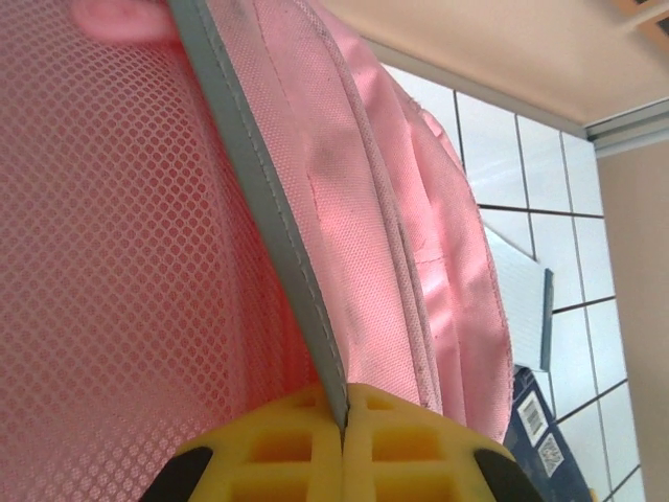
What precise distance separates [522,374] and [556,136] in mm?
277

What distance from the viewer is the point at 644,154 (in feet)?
1.790

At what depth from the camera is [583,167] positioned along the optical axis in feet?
1.638

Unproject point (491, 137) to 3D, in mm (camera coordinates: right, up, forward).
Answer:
(144, 104, 371)

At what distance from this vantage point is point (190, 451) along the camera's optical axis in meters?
0.063

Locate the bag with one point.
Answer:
[418,241]

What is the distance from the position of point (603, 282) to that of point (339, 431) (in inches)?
20.98

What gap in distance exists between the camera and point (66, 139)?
0.292 ft

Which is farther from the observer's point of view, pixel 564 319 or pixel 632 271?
pixel 632 271

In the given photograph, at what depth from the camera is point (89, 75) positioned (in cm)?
9.3

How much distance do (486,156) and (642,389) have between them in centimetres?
41.0

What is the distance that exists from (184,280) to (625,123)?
0.638 m

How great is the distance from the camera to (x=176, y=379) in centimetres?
9.4

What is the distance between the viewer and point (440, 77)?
0.336 metres

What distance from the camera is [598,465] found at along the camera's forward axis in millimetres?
424

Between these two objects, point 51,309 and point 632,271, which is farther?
point 632,271

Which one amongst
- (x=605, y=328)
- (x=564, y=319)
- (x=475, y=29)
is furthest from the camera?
(x=605, y=328)

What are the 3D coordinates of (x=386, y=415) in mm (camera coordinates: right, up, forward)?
(10, -29, 74)
